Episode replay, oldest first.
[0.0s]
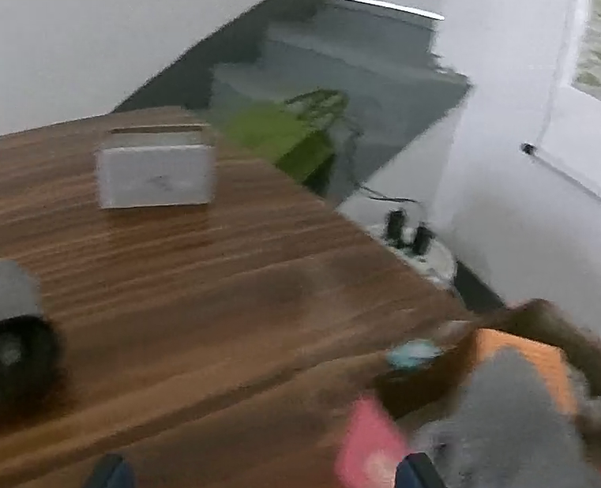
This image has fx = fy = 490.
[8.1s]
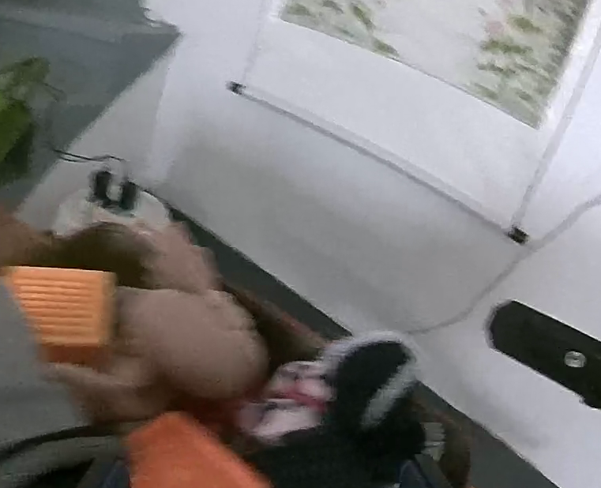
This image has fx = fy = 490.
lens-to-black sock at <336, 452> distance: 0.145 m
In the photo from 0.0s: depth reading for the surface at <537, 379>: 0.173 m
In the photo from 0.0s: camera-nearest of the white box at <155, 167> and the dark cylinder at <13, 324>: The dark cylinder
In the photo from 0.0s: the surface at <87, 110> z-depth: 1.719 m
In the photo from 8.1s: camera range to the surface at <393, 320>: 1.161 m
